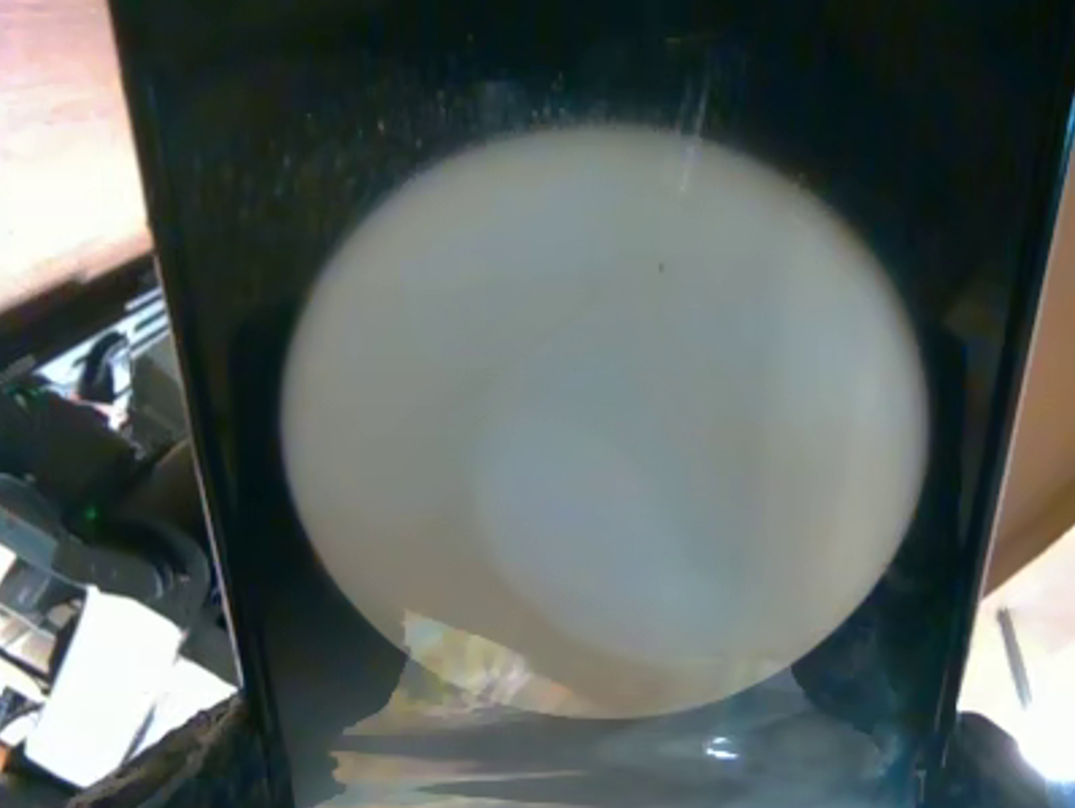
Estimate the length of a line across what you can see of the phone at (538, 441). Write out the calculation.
Actual size ≈ 7.2 cm
Edges: (193, 441), (1006, 441)
Size in the image = 1006 - 193 = 813 px
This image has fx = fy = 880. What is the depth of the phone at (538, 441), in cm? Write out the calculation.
Depth = focal length × actual size / size in the image = 880 × 7.2 / 813 = 7.8 cm
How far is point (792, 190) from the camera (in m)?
0.069
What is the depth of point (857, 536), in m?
0.081
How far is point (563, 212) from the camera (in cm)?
6.9
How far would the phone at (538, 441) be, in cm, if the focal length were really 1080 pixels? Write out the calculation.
Depth = focal length × actual size / size in the image = 1080 × 7.2 / 813 = 9.6 cm
